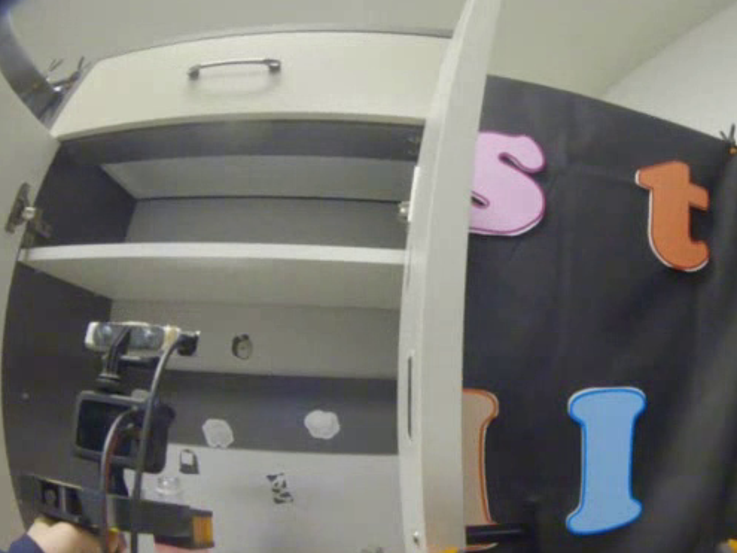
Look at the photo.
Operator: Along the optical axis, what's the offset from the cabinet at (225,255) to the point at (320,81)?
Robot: ~70 mm
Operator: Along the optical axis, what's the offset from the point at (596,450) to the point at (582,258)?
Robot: ~103 mm
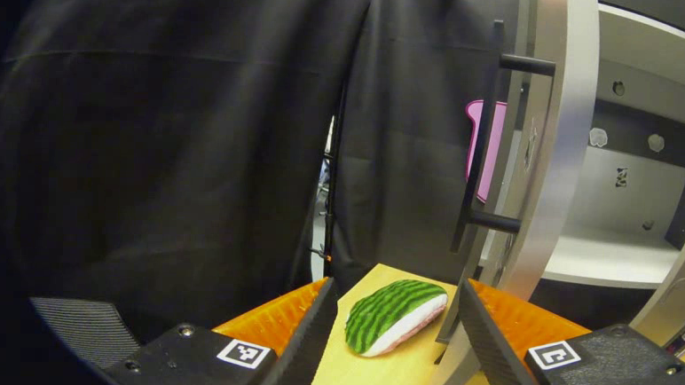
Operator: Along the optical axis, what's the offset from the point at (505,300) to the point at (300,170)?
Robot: ~566 mm
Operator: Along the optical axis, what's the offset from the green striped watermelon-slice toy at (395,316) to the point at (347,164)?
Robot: ~272 mm
